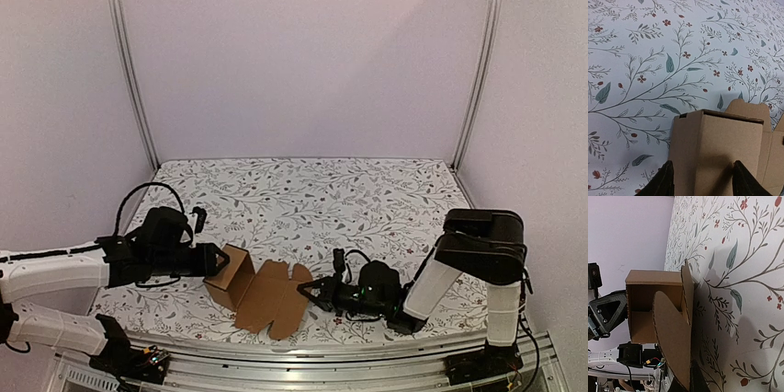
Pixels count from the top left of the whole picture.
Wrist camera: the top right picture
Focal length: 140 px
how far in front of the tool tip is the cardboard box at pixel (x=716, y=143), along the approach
Looks like 1.1 centimeters.

